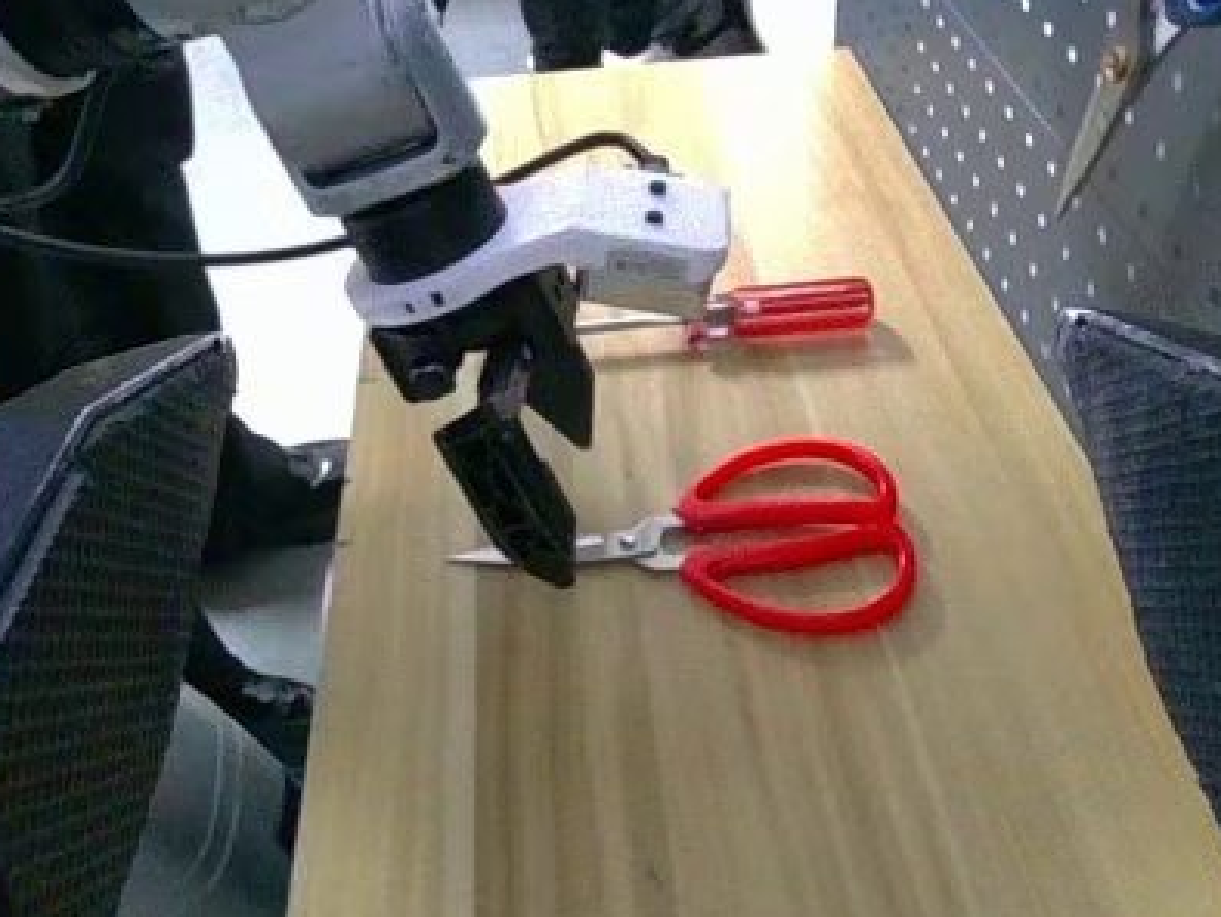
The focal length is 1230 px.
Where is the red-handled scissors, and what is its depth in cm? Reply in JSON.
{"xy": [847, 531], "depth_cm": 43.9}
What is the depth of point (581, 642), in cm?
41.9
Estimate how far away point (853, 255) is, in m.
0.57
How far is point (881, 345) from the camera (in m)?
0.52
